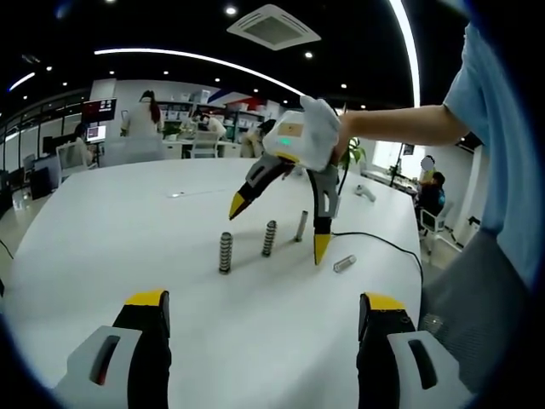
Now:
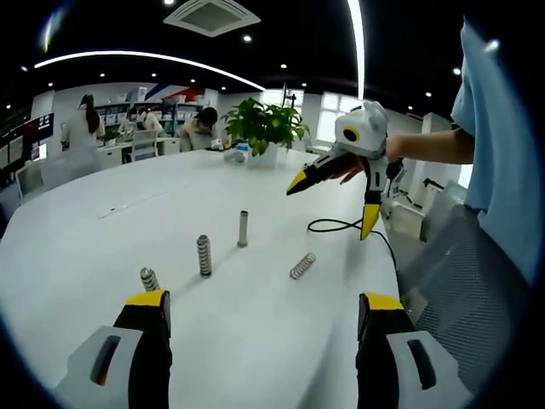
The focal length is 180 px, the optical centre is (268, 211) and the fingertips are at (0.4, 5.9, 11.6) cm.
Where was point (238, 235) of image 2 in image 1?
[296, 230]
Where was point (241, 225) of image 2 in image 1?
[301, 222]
